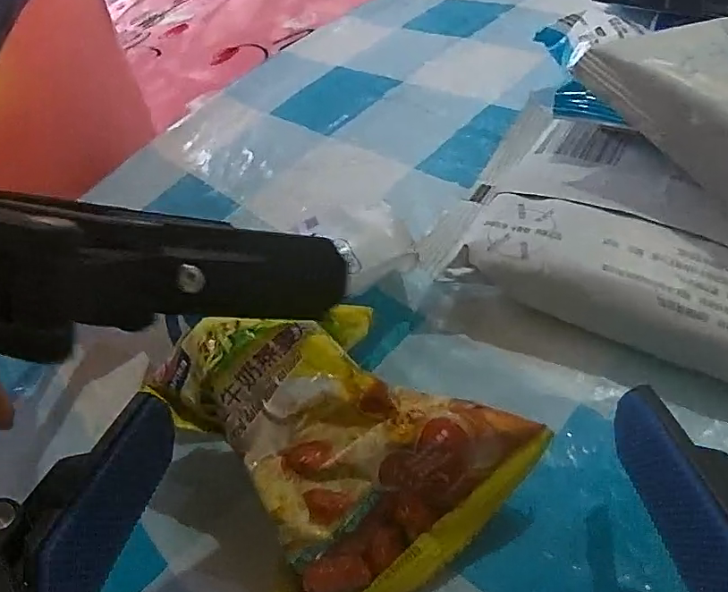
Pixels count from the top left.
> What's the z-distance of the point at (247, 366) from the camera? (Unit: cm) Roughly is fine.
12 cm.
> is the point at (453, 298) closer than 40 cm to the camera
Yes.
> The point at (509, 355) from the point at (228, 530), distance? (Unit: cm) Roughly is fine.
10 cm.
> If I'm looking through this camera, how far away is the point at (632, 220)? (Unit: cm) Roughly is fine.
14 cm.
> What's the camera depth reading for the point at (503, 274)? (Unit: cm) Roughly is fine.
15 cm.
